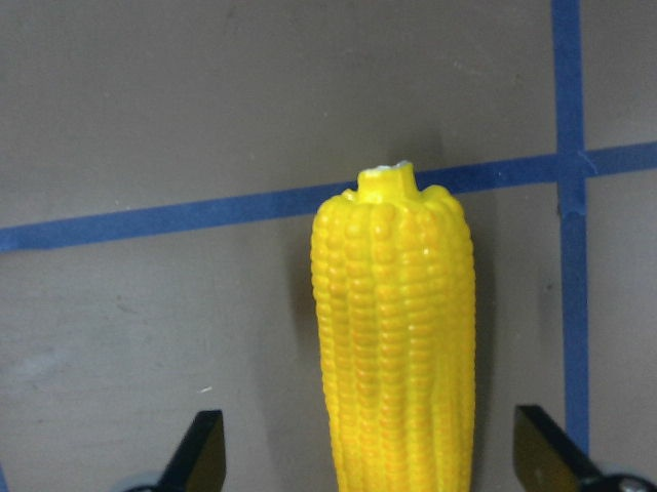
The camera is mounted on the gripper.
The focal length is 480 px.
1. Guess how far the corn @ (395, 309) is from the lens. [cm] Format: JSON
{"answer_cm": 13.5}
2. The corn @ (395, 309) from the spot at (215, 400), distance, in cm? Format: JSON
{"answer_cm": 9.2}
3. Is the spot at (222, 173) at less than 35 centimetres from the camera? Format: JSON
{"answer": true}
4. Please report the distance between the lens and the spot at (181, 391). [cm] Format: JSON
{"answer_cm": 18.5}
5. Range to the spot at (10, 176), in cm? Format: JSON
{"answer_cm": 16.6}
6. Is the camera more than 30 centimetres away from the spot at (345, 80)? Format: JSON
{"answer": false}
